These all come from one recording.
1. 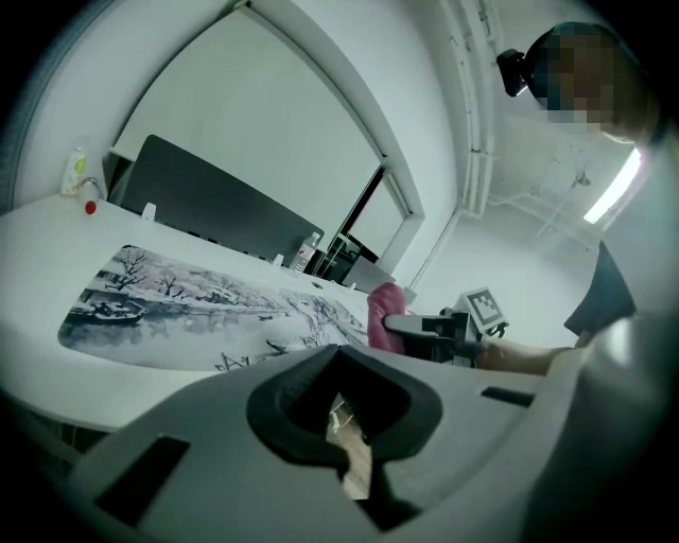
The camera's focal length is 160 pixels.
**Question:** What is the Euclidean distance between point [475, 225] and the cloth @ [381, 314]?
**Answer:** 3.30 m.

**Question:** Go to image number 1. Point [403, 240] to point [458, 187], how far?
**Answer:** 1.69 m.

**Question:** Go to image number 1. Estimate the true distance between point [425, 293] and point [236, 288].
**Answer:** 2.86 m.

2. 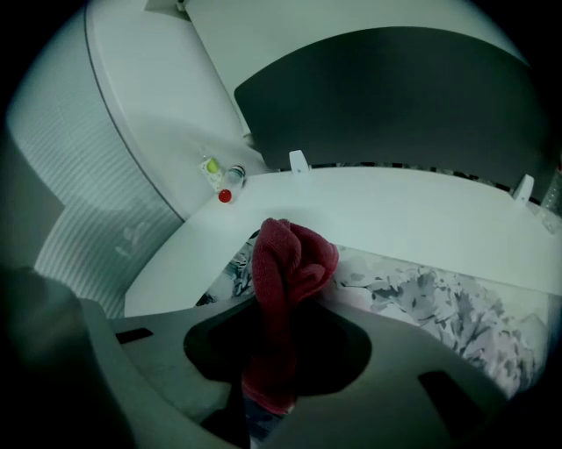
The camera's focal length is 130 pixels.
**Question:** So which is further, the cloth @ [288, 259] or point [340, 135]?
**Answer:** Point [340, 135].

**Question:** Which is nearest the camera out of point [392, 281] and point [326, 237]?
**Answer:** Point [392, 281].

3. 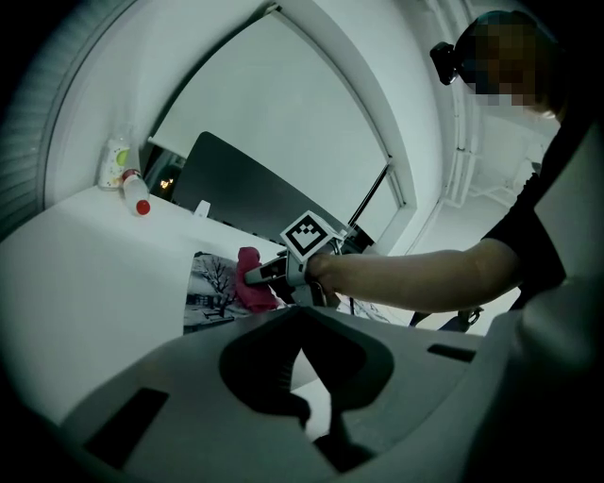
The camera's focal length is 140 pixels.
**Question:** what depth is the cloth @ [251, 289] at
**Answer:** 0.26 m.

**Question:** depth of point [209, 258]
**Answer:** 0.29 m.

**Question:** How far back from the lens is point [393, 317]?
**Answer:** 0.68 m.

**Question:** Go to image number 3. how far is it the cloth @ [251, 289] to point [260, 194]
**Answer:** 0.34 m.

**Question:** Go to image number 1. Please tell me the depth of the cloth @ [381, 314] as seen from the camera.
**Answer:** 0.24 m.

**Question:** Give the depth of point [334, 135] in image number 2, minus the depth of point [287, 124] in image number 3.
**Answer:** -0.34 m.

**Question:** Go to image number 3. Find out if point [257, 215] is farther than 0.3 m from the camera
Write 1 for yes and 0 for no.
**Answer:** 1

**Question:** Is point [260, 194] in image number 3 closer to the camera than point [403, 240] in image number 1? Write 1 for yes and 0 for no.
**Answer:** 1

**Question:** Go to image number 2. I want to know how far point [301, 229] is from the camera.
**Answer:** 0.11 m.

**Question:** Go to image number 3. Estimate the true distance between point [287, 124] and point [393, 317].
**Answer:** 1.16 m.

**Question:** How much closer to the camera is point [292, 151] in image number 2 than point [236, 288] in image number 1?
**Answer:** 0.08 m.

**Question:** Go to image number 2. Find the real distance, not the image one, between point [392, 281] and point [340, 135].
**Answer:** 0.25 m.

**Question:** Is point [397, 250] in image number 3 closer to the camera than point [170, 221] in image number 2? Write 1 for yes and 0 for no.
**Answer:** 0

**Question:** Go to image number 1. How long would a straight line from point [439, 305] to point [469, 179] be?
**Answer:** 2.08 m.

